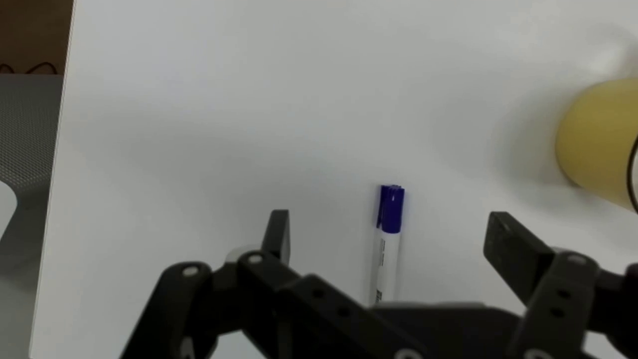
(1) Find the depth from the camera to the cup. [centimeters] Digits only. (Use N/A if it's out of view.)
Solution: 23.0
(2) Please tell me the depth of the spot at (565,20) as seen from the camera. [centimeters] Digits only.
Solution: 25.9
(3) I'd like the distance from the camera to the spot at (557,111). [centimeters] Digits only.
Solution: 27.5
